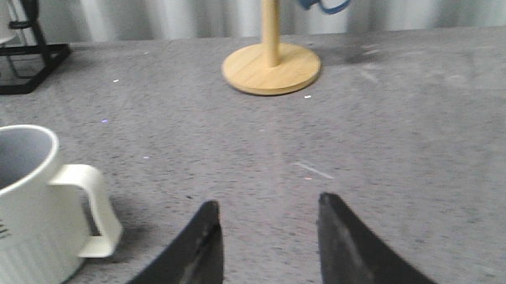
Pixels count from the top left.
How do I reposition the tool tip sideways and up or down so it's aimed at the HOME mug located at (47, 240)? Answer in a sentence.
Move 0.139 m left and 0.092 m down to align with the HOME mug located at (47, 240).
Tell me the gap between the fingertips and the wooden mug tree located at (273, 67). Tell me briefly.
I estimate 0.414 m.
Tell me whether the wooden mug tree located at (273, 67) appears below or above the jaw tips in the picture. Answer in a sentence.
The wooden mug tree located at (273, 67) appears above the jaw tips in the picture.
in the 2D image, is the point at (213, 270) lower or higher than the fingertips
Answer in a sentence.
In the 2D image, the point at (213, 270) appears lower than the fingertips.
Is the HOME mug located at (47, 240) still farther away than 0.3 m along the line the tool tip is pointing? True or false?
false
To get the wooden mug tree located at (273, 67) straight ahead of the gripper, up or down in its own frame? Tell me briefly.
Move down.
